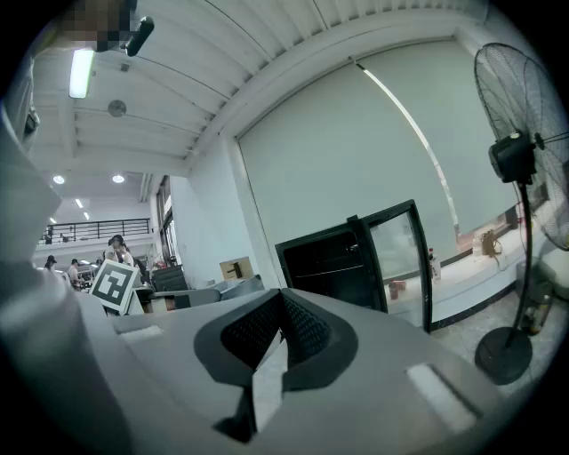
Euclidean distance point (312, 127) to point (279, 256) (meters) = 1.18
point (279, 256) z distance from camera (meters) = 0.60
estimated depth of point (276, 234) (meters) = 1.36
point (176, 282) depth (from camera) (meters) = 1.64
